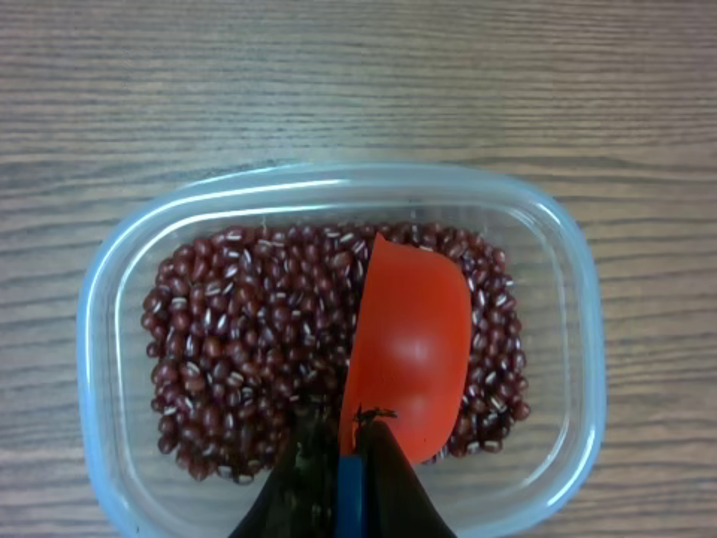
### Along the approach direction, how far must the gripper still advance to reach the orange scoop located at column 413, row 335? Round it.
3 cm

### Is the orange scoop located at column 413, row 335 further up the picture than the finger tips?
yes

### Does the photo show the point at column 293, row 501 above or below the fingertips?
below

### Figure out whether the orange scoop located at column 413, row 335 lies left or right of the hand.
right

